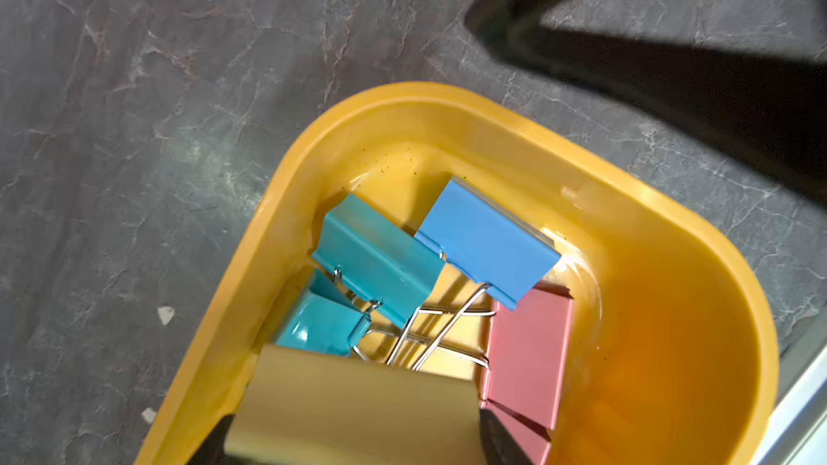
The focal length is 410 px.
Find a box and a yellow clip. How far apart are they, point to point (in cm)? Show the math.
Box: pixel (709, 281), depth ≈ 12.8 cm
Yellow clip: pixel (346, 400), depth ≈ 8.5 cm
Offset across the image ≈ 11.5 cm
Depth offset = 12.8 − 8.5 = 4.3 cm
Total distance = √(offset across the image² + depth offset²) = √(11.5² + 4.3²) = 12.3 cm
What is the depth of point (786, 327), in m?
0.181
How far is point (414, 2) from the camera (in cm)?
18.9
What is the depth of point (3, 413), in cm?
20.9
